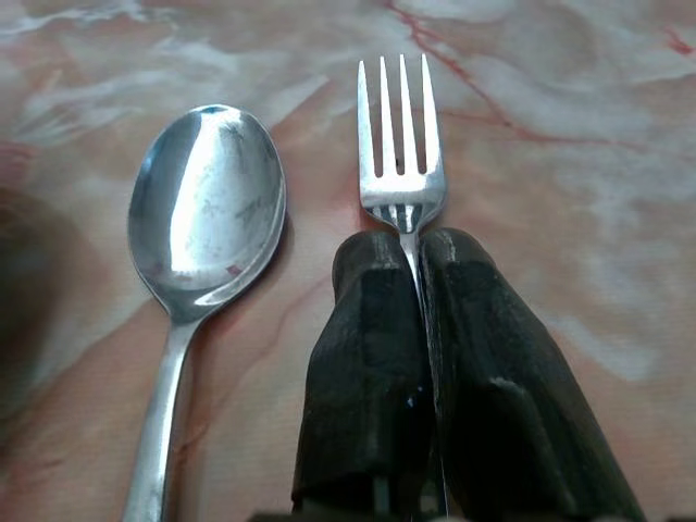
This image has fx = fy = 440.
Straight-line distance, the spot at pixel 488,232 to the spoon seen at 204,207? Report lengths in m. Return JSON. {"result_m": 0.074}
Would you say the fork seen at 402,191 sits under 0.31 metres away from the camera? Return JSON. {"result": true}
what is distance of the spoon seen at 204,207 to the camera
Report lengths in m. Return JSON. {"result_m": 0.109}
